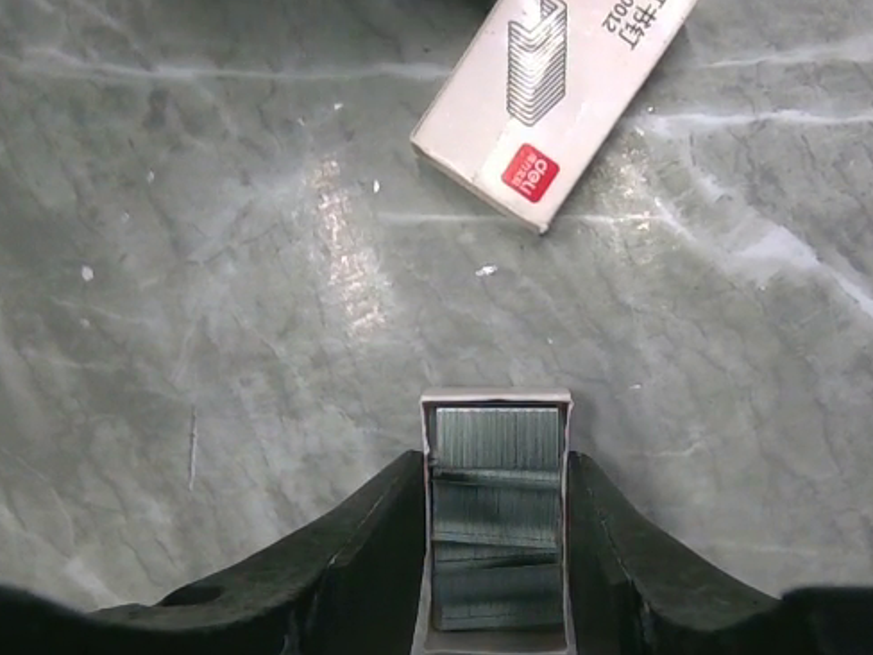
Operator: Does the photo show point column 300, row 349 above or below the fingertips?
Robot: above
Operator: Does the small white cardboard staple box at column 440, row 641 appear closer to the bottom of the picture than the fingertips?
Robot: yes
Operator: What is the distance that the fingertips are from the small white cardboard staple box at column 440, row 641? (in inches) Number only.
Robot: 1.6
